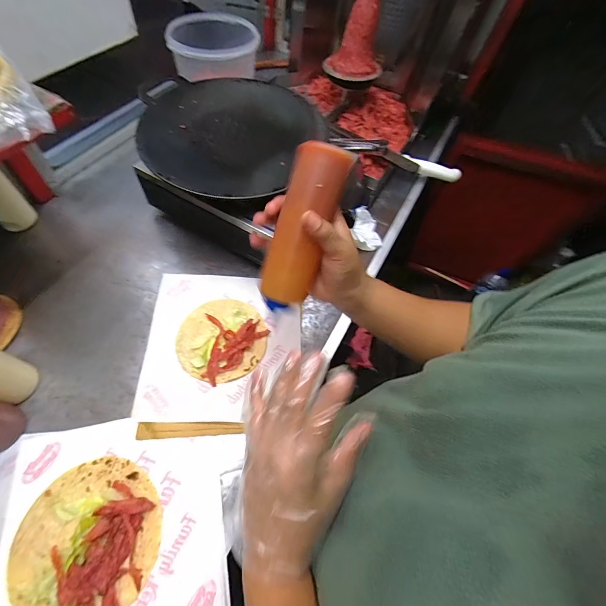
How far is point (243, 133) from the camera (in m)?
0.55
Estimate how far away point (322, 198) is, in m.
0.32
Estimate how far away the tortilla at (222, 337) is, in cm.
51.3
